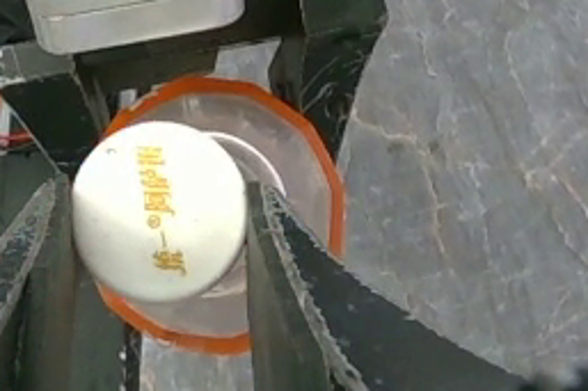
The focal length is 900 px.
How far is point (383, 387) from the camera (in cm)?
7.2
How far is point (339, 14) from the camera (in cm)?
22.1
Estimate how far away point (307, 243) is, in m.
0.117
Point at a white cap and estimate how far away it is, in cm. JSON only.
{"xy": [159, 190], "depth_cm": 14.4}
